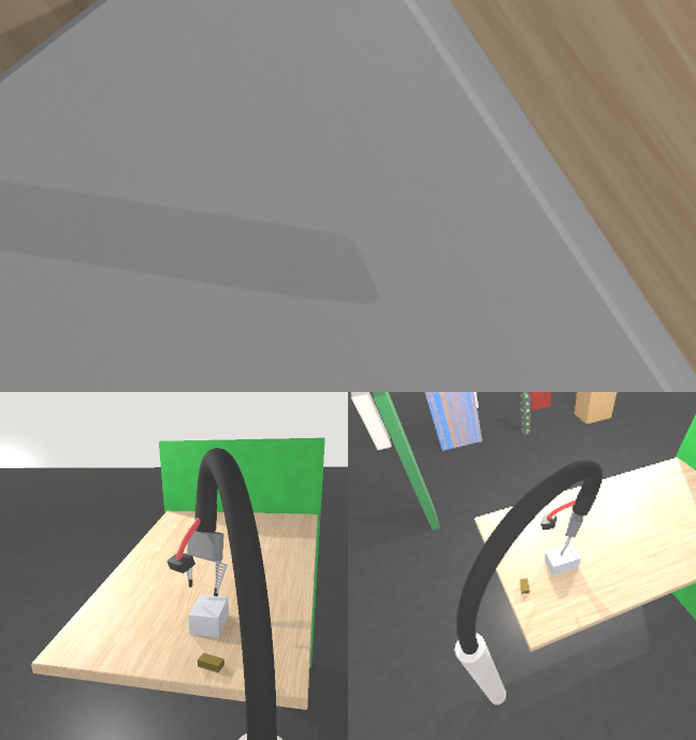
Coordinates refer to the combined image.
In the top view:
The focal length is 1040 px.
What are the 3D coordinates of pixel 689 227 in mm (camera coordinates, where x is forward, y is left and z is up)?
(172, -57, -5)

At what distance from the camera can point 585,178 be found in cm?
17.2

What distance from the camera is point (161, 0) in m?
0.116

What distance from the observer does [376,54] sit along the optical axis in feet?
0.377

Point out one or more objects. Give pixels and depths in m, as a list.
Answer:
- box [301, 270]: 0.123 m

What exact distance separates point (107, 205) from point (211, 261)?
0.014m

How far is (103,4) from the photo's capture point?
0.117 metres

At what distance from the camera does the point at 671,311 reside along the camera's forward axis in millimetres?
176

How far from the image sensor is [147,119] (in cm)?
12.0

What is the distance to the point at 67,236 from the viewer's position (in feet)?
0.410

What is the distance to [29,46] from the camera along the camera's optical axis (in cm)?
17.7

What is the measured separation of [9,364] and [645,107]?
104 mm

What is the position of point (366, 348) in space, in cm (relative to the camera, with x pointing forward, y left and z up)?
(12.4, -0.2, -1.8)
